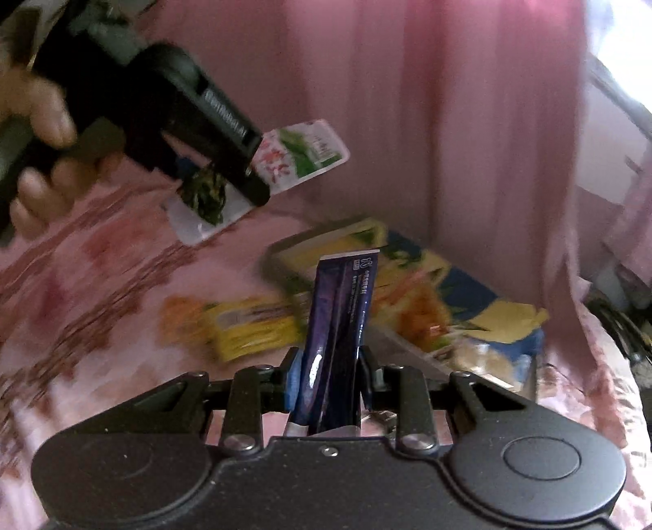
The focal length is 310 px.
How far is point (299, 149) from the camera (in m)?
0.229
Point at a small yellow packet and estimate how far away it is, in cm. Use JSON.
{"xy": [241, 326], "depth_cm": 26.4}
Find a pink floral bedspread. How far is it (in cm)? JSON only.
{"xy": [102, 261], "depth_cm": 29.2}
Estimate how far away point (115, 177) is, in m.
0.417
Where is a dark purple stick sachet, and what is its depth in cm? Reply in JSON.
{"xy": [342, 310], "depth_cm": 12.3}
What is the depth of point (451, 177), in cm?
45.7
